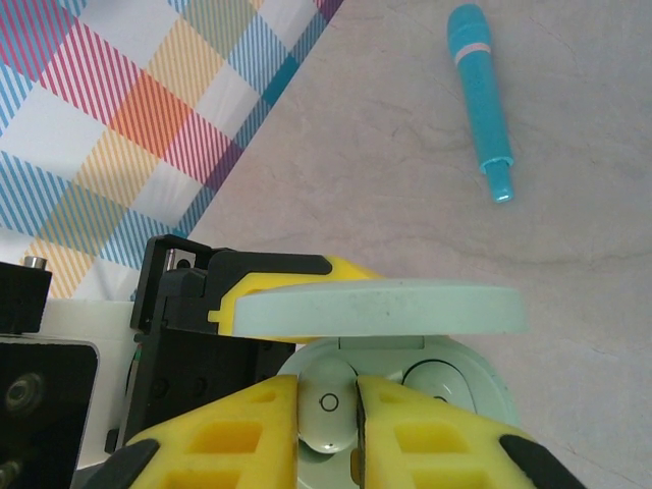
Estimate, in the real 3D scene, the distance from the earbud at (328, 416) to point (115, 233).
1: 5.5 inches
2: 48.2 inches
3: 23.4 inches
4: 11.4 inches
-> 3
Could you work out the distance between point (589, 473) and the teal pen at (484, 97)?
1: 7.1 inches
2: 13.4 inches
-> 2
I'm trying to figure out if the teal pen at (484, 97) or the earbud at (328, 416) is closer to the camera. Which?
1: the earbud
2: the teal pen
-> 1
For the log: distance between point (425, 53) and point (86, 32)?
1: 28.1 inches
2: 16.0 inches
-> 2
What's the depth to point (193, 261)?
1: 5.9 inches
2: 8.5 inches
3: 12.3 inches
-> 1
